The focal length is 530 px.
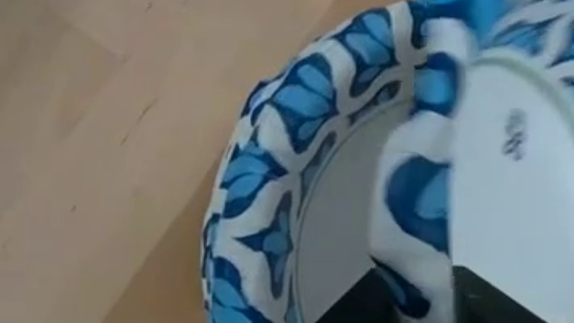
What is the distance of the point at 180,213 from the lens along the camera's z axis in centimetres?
20.0

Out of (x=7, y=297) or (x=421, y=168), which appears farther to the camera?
(x=7, y=297)

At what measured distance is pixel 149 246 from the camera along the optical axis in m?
0.196

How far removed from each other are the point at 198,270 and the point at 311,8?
11.6cm

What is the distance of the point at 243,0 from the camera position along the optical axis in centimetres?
21.9

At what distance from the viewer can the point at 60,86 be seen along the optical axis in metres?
0.199

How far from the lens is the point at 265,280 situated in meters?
0.132

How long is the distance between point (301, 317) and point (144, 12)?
12.9 centimetres

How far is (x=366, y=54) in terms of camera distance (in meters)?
0.144

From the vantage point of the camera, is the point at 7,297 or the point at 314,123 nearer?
the point at 314,123

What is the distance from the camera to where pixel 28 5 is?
0.659ft

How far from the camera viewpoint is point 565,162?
0.192 meters

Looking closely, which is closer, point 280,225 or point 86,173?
point 280,225

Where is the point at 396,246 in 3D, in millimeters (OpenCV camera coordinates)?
(19, 15, 90)

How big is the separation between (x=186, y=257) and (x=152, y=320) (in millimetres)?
25

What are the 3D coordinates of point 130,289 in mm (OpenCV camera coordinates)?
(-54, 46, 192)

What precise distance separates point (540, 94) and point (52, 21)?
0.586 ft

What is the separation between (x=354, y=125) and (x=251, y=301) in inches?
2.34

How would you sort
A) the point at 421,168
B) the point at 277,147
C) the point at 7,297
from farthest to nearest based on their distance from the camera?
the point at 7,297 > the point at 277,147 > the point at 421,168

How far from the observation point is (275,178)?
13.7cm

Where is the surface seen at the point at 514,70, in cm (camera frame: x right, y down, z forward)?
(8.2, -3.3, 18.0)

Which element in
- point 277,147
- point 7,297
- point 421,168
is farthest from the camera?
point 7,297

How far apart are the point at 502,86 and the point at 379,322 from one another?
0.430 feet
